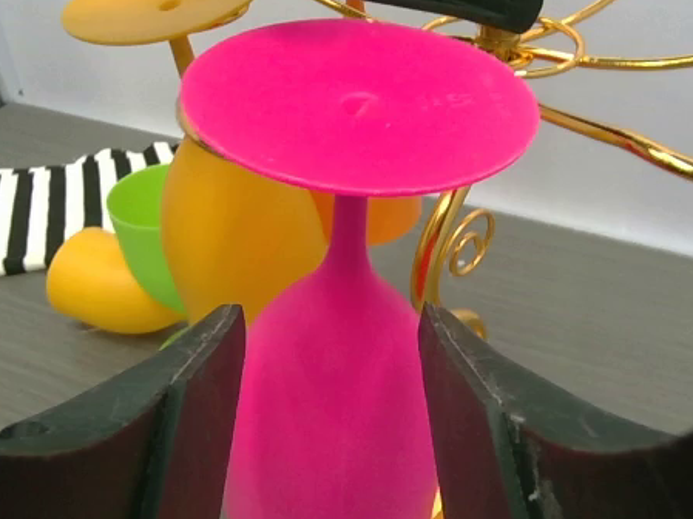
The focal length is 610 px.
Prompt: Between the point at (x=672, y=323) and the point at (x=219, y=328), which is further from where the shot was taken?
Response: point at (x=672, y=323)

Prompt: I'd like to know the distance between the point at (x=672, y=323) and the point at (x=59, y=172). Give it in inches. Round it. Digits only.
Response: 27

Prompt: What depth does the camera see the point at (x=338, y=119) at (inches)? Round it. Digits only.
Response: 4

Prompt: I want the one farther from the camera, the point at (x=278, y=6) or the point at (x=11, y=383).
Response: point at (x=278, y=6)

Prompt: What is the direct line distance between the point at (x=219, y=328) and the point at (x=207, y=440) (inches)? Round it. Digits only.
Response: 1

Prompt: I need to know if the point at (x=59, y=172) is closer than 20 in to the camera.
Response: No

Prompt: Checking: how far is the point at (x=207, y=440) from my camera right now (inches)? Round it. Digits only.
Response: 4

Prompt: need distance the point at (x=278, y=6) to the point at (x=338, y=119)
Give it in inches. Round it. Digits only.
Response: 24

